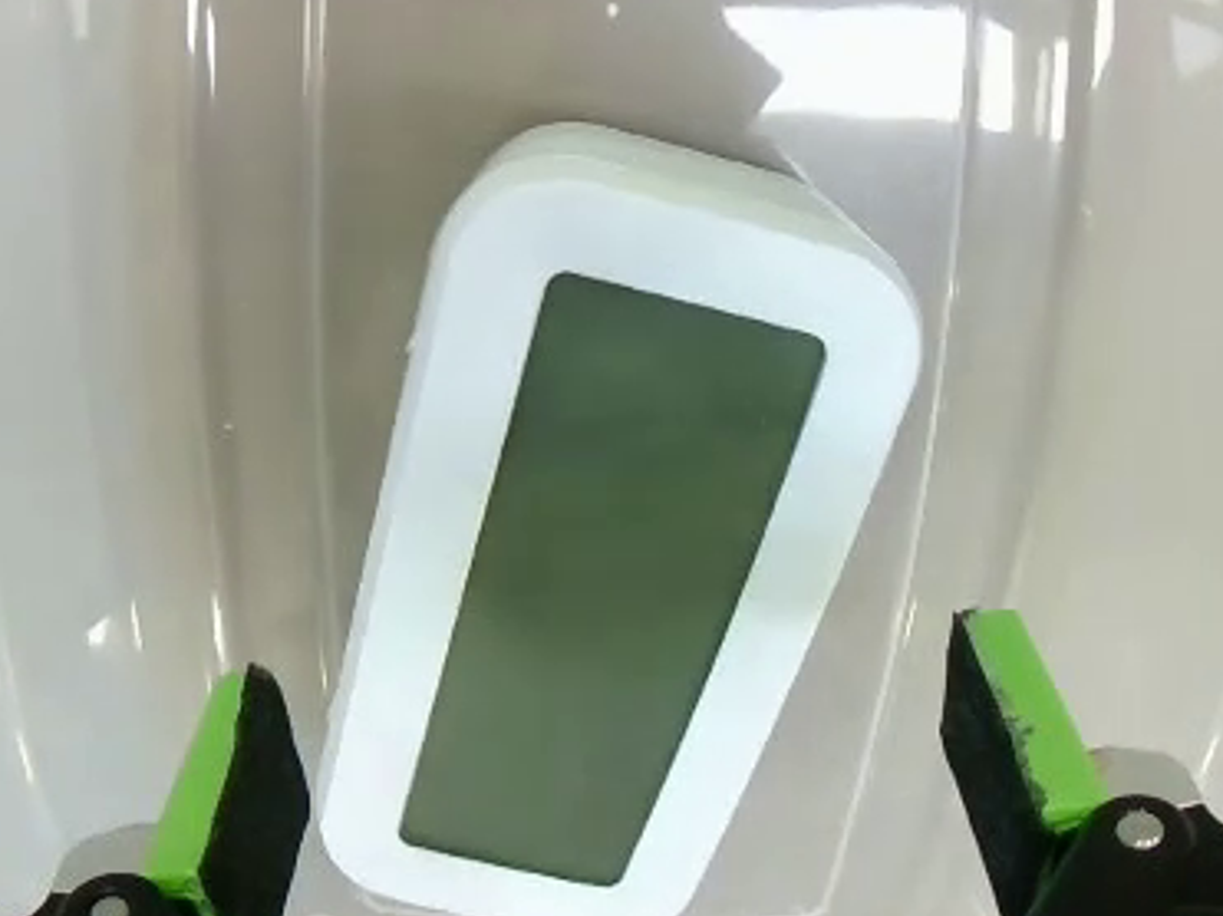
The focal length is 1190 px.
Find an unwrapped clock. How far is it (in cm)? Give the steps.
Pixel: (618, 551)
Endpoints: (385, 485), (829, 596)
Size in pixels = √((829 - 385)² + (596 - 485)²) = 458 px
Physical size ≈ 7.1 cm
Depth = focal length × physical size / size in pixels = 1190 × 7.1 / 458 = 18.4 cm
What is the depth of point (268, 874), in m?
0.12
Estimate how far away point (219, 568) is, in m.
0.24
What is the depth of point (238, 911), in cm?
10.9
